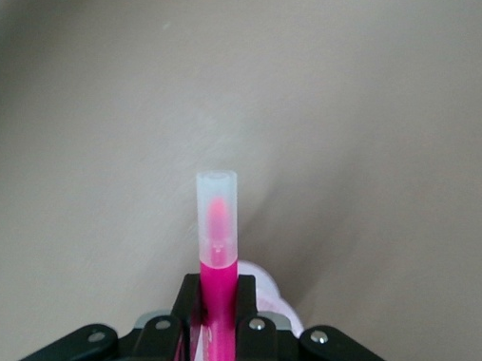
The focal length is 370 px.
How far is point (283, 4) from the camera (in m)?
0.350
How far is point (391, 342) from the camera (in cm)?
32.3
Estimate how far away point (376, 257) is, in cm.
33.0
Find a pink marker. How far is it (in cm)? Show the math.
Pixel: (216, 186)
Endpoints: (201, 276), (237, 276)
Span in pixels = 237 - 201 = 36 px
Actual span ≈ 1.4 cm
Distance = focal length * actual span / span in pixels = 370 * 1.4 / 36 = 14.4 cm
